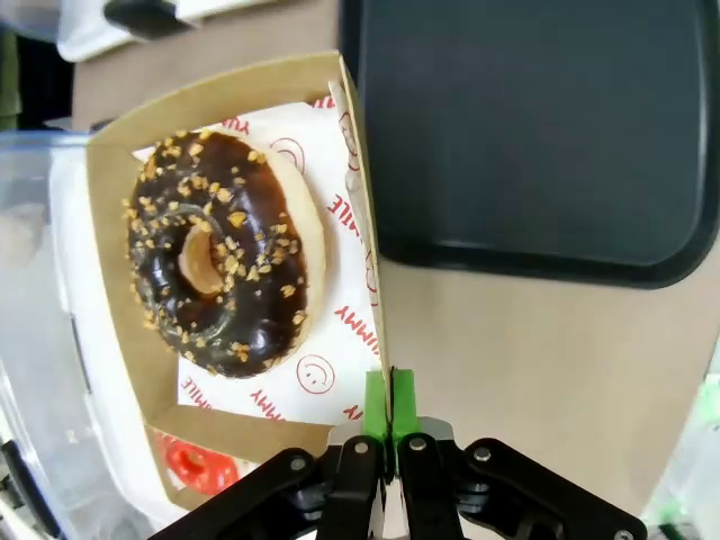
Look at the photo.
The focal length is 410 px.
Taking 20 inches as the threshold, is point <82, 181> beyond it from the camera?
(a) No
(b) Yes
a
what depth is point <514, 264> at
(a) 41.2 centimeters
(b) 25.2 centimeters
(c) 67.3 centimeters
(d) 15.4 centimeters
b
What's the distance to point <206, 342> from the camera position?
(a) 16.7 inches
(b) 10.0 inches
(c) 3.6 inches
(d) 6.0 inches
d
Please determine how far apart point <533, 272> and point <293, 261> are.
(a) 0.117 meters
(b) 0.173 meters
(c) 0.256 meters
b
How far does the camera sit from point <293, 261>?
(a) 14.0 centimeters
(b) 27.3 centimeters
a
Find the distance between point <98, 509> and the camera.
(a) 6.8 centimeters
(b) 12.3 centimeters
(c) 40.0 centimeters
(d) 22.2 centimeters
c
